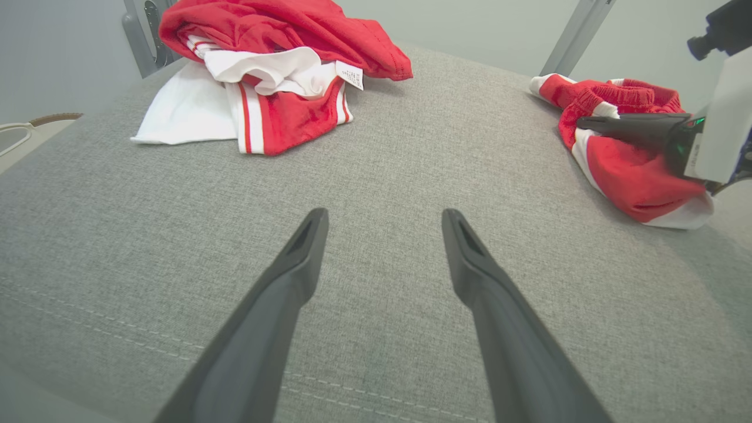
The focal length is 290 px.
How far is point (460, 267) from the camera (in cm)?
8.2
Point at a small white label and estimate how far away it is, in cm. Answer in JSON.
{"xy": [351, 74], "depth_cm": 26.1}
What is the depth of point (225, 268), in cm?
16.0
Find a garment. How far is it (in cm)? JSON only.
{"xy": [667, 201], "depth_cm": 20.3}
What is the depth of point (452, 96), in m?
0.312
